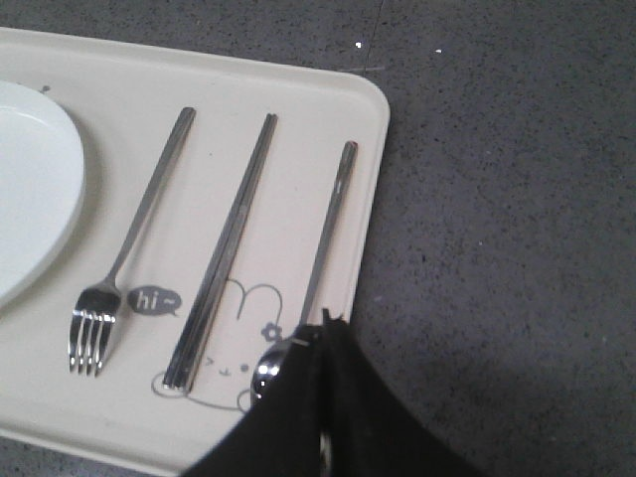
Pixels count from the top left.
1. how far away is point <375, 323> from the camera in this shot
Point <375, 323> has a depth from the camera of 0.272 m.
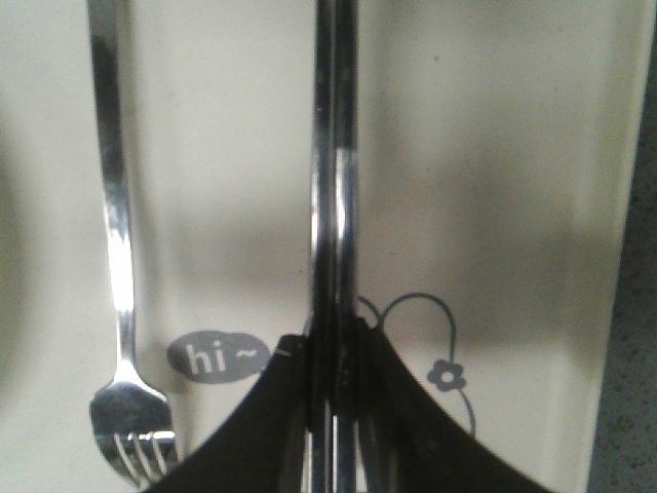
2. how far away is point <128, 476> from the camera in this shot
Point <128, 476> has a depth from the camera of 0.159 m.
